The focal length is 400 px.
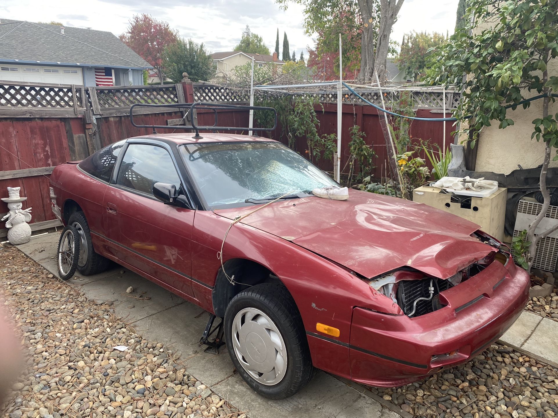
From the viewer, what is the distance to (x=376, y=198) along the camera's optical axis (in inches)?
138

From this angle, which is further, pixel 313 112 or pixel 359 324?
pixel 313 112

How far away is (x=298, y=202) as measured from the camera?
3.19m

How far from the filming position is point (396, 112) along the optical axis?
22.1 ft

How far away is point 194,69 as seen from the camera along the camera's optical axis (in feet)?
71.8

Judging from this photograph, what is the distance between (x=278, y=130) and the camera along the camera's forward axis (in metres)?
9.19

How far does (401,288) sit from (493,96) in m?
2.49

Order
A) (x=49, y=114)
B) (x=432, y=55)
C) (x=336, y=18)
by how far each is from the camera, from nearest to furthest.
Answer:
(x=432, y=55)
(x=49, y=114)
(x=336, y=18)

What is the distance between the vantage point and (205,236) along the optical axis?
2801mm

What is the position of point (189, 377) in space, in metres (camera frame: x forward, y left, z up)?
(2.77, 0.62, -1.17)

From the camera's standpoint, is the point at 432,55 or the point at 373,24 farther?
the point at 373,24

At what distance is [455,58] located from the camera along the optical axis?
4.00m

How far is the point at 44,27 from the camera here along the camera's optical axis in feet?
79.8

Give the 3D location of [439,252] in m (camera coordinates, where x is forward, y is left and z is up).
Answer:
(2.35, -0.95, -0.26)

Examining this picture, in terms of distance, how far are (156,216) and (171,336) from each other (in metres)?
1.01

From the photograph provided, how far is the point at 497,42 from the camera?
3.65 metres

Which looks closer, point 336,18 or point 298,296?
point 298,296

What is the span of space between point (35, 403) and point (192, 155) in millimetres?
2039

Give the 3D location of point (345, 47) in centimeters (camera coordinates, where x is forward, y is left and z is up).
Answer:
(1955, -327, 791)

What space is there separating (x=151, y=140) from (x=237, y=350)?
2.09m

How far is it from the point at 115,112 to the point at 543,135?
659 centimetres

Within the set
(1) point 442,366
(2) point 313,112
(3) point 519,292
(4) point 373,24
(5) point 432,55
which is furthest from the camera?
(4) point 373,24

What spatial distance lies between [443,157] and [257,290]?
4.23 meters
